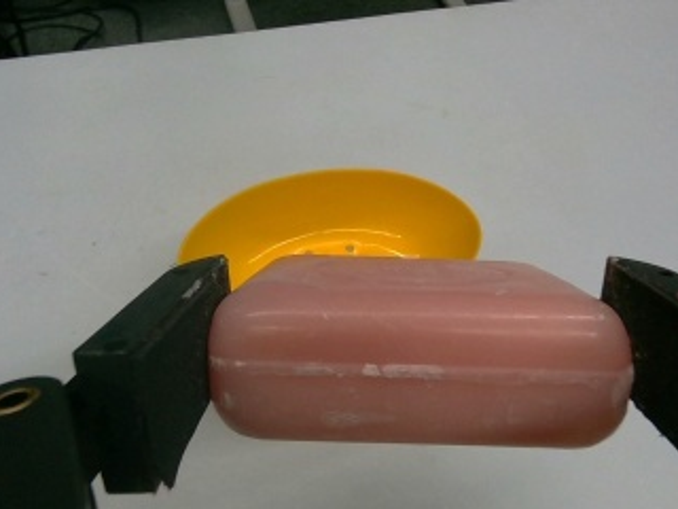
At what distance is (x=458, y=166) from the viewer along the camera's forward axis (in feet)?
0.975

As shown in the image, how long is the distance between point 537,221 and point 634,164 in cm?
10.2

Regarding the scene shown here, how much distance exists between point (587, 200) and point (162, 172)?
267 mm

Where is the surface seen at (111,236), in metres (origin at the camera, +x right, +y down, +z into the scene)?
(-0.122, -0.010, 0.254)

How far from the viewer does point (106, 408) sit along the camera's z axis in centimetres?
6.6

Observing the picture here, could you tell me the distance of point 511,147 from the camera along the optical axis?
0.310 meters

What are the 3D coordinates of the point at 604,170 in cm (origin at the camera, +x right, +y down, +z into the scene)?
(18.4, -5.8, 30.4)

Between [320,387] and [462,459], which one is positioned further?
[462,459]

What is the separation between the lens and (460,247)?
0.207m

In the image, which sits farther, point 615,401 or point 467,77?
point 467,77

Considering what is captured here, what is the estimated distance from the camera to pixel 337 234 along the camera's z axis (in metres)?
0.228

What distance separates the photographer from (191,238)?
192 mm

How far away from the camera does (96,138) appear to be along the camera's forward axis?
29.2 cm

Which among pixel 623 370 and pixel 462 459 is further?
pixel 462 459

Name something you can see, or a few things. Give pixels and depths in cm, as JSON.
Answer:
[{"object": "pink soap bar", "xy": [418, 353], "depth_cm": 7.3}, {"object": "orange bowl", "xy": [333, 217], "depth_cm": 22.6}]

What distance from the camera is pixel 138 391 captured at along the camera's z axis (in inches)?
2.55

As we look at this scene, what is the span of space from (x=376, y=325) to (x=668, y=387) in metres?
0.051

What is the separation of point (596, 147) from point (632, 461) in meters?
0.212
